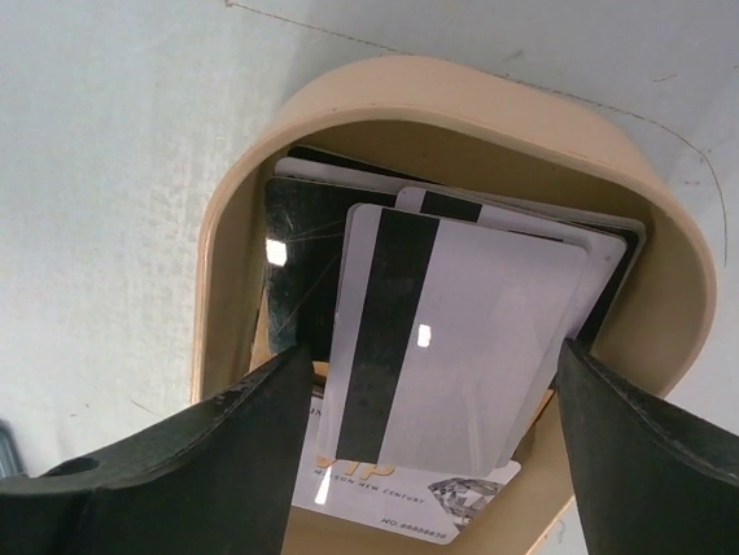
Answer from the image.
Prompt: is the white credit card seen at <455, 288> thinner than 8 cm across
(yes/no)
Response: Yes.

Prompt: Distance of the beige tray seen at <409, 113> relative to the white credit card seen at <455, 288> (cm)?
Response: Just about 5.5 cm.

